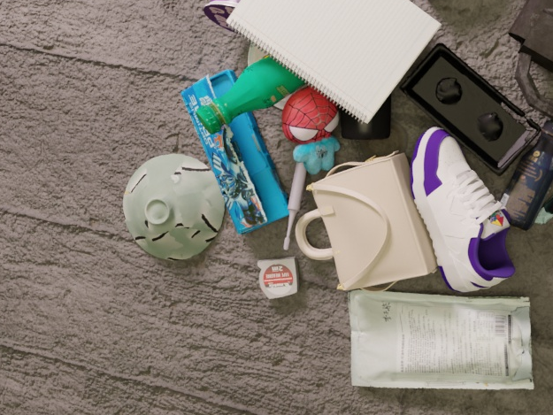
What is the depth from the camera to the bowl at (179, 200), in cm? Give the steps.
Edges: (173, 153), (173, 259)
Real size across the line of sight: about 16.6 cm
Apparent size = 259 - 153 = 106 px
Focal length: about 810 px
Distance from the camera = focal length * real size / apparent size = 810 * 16.6 / 106 = 126.8 cm
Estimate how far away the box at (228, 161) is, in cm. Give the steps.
Edges: (205, 77), (266, 224)
Real size across the line of sight: about 24.4 cm
Apparent size = sqrt((266 - 205)^2 + (224 - 77)^2) = 159 px
Distance from the camera = focal length * real size / apparent size = 810 * 24.4 / 159 = 124.3 cm
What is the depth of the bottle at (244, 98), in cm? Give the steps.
Edges: (201, 123), (288, 69)
Real size across the line of sight: about 14.8 cm
Apparent size = sqrt((288 - 201)^2 + (123 - 69)^2) = 102 px
Distance from the camera = focal length * real size / apparent size = 810 * 14.8 / 102 = 117.5 cm
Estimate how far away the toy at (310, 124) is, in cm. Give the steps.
Edges: (310, 86), (311, 174)
Real size across the line of sight: about 13.1 cm
Apparent size = sqrt((311 - 310)^2 + (174 - 86)^2) = 88 px
Distance from the camera = focal length * real size / apparent size = 810 * 13.1 / 88 = 120.6 cm
